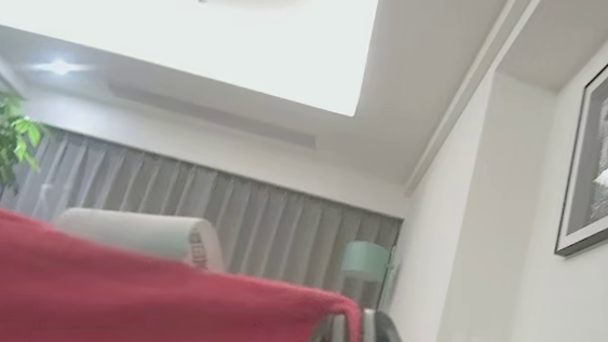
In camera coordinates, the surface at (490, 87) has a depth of 7.4 ft.
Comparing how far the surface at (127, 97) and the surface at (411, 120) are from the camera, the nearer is the surface at (411, 120).
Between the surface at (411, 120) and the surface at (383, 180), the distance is 3.1 ft.
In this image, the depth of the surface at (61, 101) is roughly 14.3 ft.
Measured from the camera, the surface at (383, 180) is 13.6 ft away.
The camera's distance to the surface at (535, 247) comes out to 6.3 ft.
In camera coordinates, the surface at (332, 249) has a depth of 13.1 ft.
